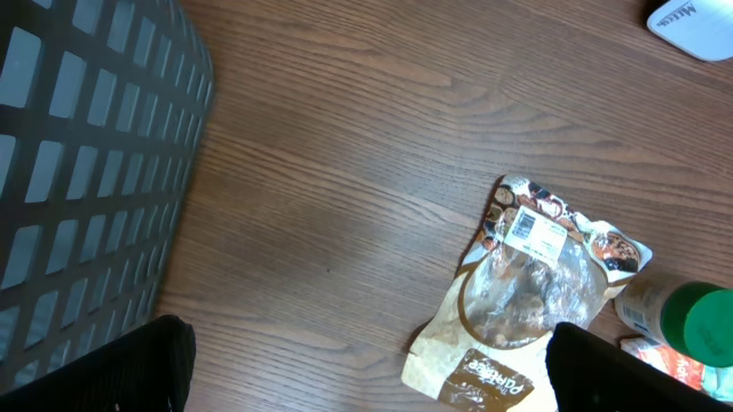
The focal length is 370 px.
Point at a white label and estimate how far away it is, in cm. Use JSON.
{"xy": [535, 236], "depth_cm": 34.7}
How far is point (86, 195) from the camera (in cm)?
19.0
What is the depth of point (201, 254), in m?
0.36
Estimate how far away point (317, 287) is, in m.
0.37
